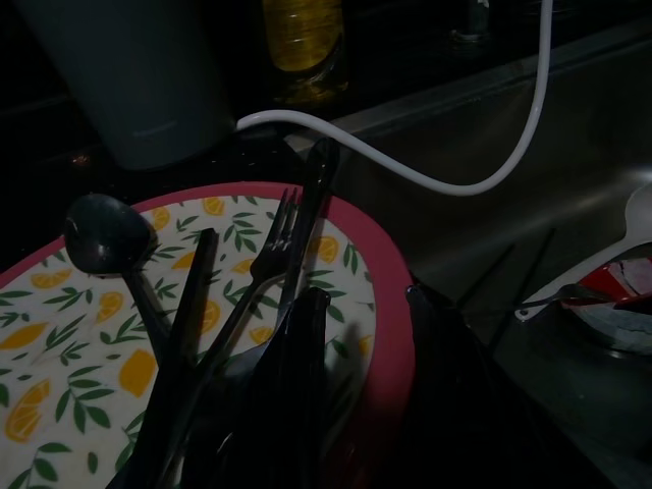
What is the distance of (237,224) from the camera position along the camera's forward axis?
0.721 ft

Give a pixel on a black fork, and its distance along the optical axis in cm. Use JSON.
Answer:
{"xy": [274, 246], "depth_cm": 19.2}

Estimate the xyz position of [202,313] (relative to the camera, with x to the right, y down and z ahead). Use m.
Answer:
(-0.054, 0.029, 0.175)

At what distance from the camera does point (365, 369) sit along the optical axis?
0.376 feet

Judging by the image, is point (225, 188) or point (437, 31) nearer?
point (225, 188)

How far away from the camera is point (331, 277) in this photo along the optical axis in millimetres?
150

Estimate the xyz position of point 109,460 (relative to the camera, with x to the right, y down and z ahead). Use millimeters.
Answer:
(-70, 69, 130)

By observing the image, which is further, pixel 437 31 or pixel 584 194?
pixel 584 194

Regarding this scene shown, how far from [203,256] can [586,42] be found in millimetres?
484

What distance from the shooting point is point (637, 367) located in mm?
369

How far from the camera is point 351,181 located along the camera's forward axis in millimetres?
389

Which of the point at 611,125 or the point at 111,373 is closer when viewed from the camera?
the point at 111,373

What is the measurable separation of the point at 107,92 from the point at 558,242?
49.8 cm

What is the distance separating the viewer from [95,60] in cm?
26.6

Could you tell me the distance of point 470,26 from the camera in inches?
17.17

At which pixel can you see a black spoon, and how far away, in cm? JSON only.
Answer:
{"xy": [103, 234], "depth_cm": 20.3}

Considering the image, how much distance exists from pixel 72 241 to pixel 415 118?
31.2 cm

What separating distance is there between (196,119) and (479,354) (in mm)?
288

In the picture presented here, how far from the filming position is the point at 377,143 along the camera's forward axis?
0.391 metres
